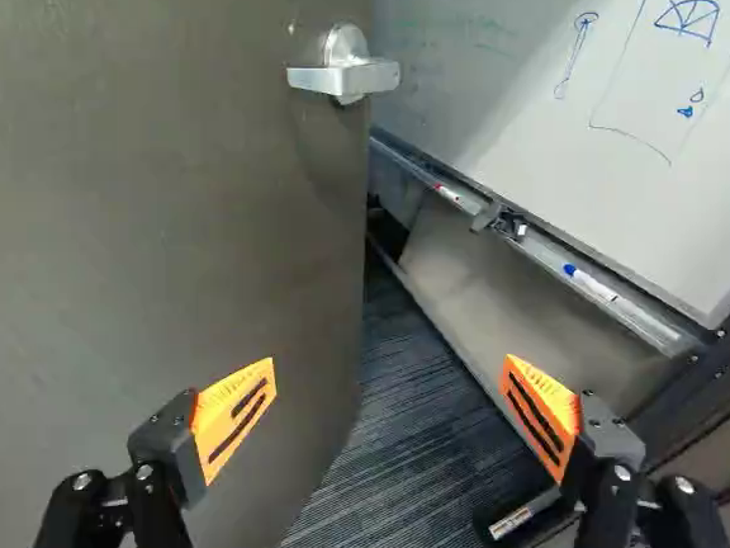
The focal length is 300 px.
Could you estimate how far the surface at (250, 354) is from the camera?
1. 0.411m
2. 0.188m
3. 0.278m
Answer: 1. 0.411m
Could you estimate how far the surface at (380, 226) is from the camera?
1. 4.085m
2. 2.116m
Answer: 2. 2.116m
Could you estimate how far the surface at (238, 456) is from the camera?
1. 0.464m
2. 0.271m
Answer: 1. 0.464m
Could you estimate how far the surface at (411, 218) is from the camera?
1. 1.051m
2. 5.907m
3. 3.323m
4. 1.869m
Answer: 4. 1.869m
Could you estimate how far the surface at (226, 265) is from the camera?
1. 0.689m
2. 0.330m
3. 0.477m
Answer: 2. 0.330m
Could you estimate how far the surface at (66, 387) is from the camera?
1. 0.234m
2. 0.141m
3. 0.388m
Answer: 1. 0.234m
